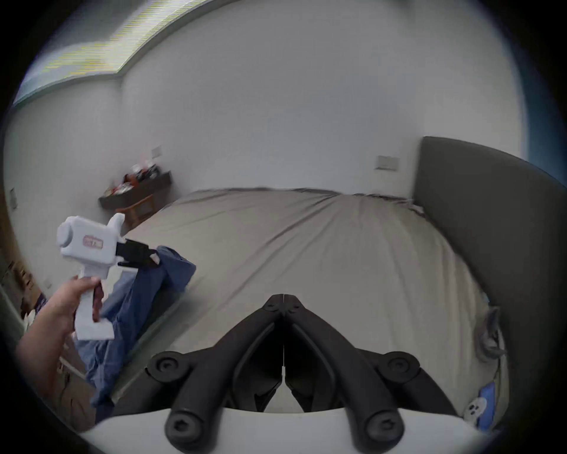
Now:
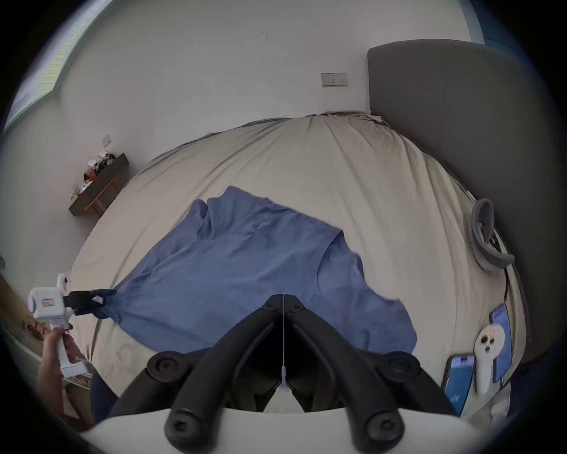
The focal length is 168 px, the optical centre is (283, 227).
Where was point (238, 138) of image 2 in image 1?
[291, 205]
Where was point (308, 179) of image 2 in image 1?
[363, 280]
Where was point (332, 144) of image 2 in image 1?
[381, 240]
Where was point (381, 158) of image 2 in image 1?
[421, 263]
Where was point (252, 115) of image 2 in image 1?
[305, 182]
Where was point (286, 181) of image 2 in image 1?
[345, 278]
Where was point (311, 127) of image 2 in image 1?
[361, 212]
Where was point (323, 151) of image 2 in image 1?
[375, 248]
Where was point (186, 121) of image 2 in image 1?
[240, 168]
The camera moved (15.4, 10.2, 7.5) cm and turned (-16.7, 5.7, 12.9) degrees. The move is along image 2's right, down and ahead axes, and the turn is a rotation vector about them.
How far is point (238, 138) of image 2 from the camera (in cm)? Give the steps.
In image 1: (291, 205)
Lens distortion: too large to triangulate
Depth by eye ≈ 89.4 cm
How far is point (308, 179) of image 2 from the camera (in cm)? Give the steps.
In image 1: (363, 280)
Lens distortion: too large to triangulate
Depth by eye ≈ 46.2 cm
